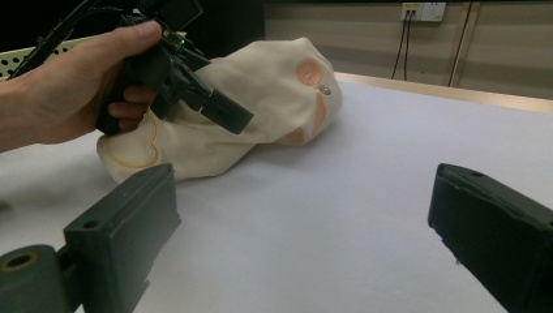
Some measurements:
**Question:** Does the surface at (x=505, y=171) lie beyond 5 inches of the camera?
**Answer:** yes

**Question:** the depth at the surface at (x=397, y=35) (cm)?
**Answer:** approximately 135.6 centimeters

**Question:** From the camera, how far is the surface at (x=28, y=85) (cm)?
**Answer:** approximately 20.2 centimeters

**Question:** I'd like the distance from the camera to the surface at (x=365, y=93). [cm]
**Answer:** approximately 40.7 centimeters

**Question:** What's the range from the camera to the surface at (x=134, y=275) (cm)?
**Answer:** approximately 6.8 centimeters

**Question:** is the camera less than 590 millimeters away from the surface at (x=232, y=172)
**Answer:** yes

